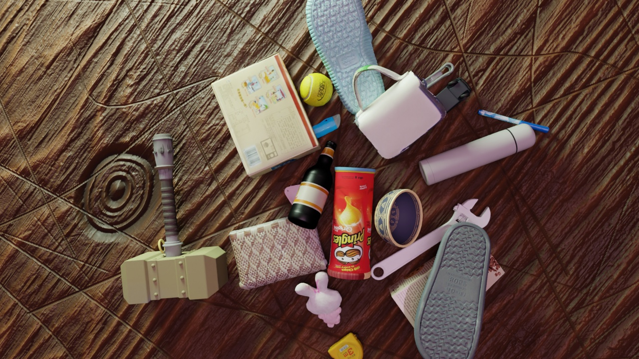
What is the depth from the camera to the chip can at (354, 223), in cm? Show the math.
Opposite edges: (354, 167), (348, 279)
Real size across the line of sight: about 22.2 cm
Apparent size = sqrt((354 - 348)^2 + (279 - 167)^2) = 112 px
Focal length: about 460 px
Depth = focal length * real size / apparent size = 460 * 22.2 / 112 = 91.2 cm
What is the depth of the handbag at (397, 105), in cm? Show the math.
Opposite edges: (355, 114), (445, 114)
Real size across the line of sight: about 17.4 cm
Apparent size = 445 - 355 = 90 px
Depth = focal length * real size / apparent size = 460 * 17.4 / 90 = 88.9 cm
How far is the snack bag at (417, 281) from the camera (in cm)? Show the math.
Opposite edges: (397, 305), (494, 257)
Real size across the line of sight: about 21.5 cm
Apparent size = sqrt((494 - 397)^2 + (305 - 257)^2) = 108 px
Depth = focal length * real size / apparent size = 460 * 21.5 / 108 = 91.6 cm
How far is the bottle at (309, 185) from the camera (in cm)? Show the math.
Opposite edges: (333, 141), (299, 226)
Real size across the line of sight: about 18.2 cm
Apparent size = sqrt((333 - 299)^2 + (226 - 141)^2) = 92 px
Depth = focal length * real size / apparent size = 460 * 18.2 / 92 = 91.0 cm
